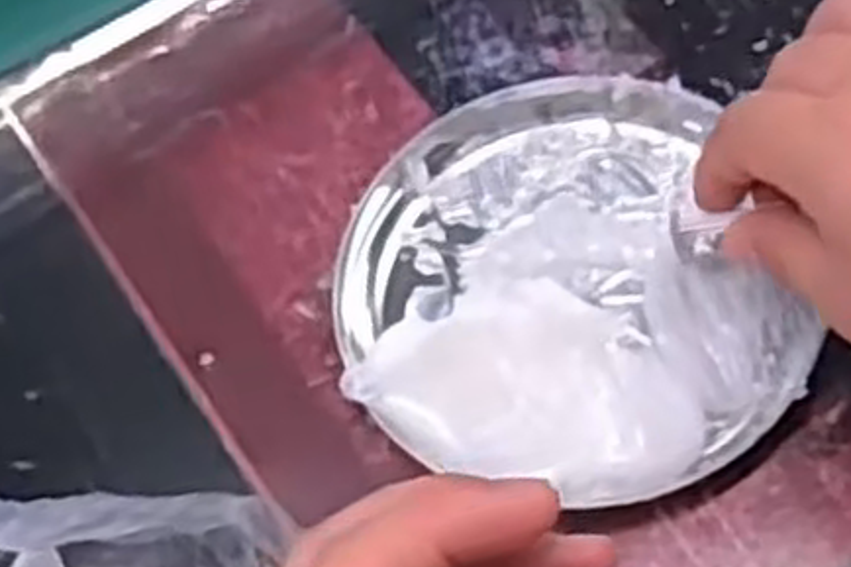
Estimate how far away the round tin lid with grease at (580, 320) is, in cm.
36.8
